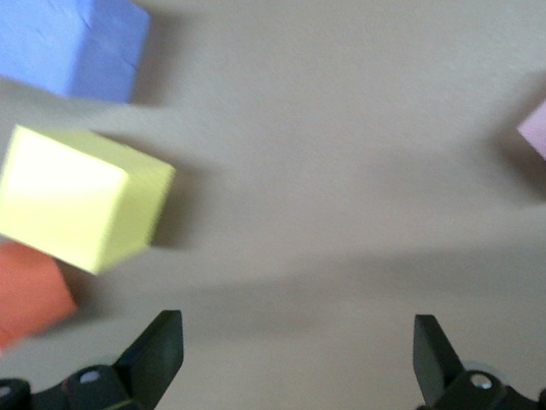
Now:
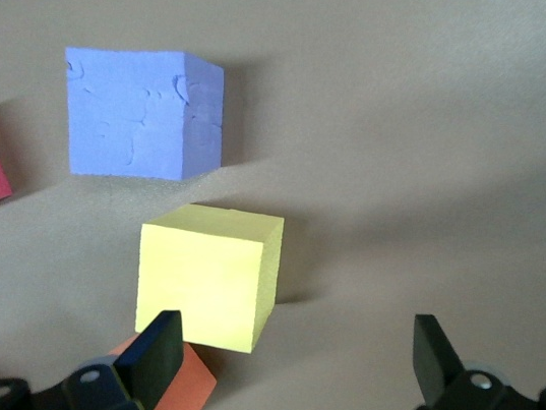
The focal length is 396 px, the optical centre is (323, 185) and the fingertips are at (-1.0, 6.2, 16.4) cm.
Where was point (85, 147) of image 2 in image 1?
out of view
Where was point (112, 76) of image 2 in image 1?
out of view
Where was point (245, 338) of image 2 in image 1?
[90, 255]
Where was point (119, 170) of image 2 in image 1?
[6, 69]
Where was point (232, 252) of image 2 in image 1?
[95, 173]
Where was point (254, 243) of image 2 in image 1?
[117, 169]
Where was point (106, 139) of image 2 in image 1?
[0, 37]
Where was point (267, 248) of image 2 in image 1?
[137, 182]
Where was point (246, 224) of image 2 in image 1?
[126, 156]
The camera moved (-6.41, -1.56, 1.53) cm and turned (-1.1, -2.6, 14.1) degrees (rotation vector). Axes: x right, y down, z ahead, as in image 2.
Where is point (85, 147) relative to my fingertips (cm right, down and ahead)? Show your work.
In image 1: out of view, so can't triangulate
Depth ≈ 19.5 cm
Right of the camera = (x − centre x) × depth / focal length = (85 − 323) × 19.5 / 396 = -11.7 cm
Down from the camera = (y − centre y) × depth / focal length = (147 − 185) × 19.5 / 396 = -1.9 cm
From the fingertips = (right, down, depth) − fingertips = (-11.7, -1.9, 19.5) − (-1.0, 6.2, 16.4) = (-10.7, -8.1, 3.1) cm
Between the fingers? no
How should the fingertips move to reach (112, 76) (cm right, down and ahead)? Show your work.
In image 1: out of view, so can't triangulate
Depth ≈ 19.0 cm
Right of the camera ≈ -10.3 cm
Down from the camera ≈ -5.3 cm
From the fingertips = (right, down, depth) − fingertips = (-10.3, -5.3, 19.0) − (-1.0, 6.2, 16.4) = (-9.3, -11.5, 2.6) cm
Between the fingers? no
